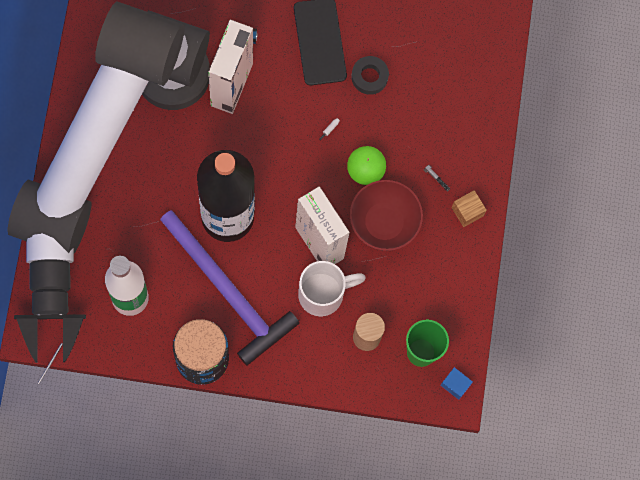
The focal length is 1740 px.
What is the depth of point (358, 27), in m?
2.981
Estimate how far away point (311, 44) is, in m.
2.961
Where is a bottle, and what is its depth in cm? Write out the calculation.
Pixel: (126, 286)
Edges: (108, 291), (143, 279)
Size in the image = sqrt((143 - 108)^2 + (291 - 279)^2) = 37 px
True size ≈ 5.7 cm
Distance = focal length * true size / size in the image = 1740 * 5.7 / 37 = 268.1 cm
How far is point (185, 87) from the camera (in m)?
2.906
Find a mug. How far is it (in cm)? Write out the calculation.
Pixel: (324, 287)
Edges: (303, 307), (339, 268)
Size in the image = sqrt((339 - 303)^2 + (307 - 268)^2) = 53 px
True size ≈ 8.6 cm
Distance = focal length * true size / size in the image = 1740 * 8.6 / 53 = 282.3 cm
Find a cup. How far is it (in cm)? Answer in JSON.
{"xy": [426, 342], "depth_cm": 284.7}
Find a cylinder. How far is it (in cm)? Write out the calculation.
Pixel: (368, 331)
Edges: (355, 326), (381, 336)
Size in the image = sqrt((381 - 355)^2 + (336 - 326)^2) = 28 px
True size ≈ 4.4 cm
Distance = focal length * true size / size in the image = 1740 * 4.4 / 28 = 273.4 cm
